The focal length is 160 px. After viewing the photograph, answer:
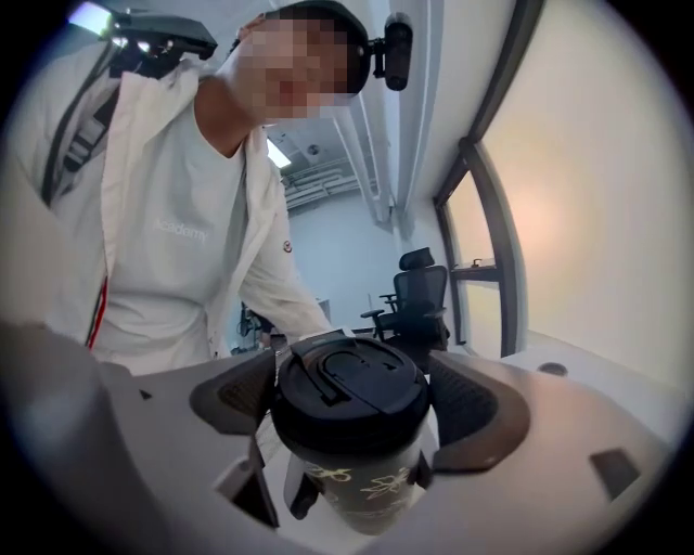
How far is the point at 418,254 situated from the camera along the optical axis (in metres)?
1.441

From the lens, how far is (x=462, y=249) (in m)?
1.436

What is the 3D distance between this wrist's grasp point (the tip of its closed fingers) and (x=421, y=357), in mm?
1103

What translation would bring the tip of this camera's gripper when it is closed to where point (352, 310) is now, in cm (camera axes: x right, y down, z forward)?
(8.4, 65.0, 300.9)

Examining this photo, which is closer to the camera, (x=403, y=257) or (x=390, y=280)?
(x=403, y=257)

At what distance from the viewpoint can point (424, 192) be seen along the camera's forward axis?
1.594 metres

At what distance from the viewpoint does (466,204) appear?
1152mm

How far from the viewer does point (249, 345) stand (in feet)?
9.827

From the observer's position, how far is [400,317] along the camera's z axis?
1.531 metres

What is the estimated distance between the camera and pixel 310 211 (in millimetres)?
3324

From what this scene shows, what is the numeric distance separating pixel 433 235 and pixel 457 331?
3.743ft

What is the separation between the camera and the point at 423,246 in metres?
1.821

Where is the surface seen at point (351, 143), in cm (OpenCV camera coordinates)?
(2.2, -100.9, 107.3)

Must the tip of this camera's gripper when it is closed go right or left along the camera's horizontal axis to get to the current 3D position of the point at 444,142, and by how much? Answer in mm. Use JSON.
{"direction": "right", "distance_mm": 661}

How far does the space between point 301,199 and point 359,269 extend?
175.2 cm

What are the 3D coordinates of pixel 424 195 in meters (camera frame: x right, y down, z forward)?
(0.860, -0.895, 1.671)

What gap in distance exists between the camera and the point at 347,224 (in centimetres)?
311.2

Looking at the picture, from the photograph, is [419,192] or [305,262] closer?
[419,192]

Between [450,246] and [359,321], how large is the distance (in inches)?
82.47

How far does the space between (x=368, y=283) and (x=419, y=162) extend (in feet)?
7.175

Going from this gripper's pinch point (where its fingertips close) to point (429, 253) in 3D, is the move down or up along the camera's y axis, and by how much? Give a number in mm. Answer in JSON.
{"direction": "up", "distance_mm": 238}

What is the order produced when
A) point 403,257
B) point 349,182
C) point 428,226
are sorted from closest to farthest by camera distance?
point 403,257
point 428,226
point 349,182

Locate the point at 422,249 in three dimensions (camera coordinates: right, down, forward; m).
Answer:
(0.669, -0.222, 1.416)

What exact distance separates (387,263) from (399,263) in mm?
1360

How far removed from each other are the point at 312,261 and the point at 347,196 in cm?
149.3

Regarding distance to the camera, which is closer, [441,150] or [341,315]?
[441,150]

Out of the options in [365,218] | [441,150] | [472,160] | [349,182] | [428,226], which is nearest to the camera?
[472,160]
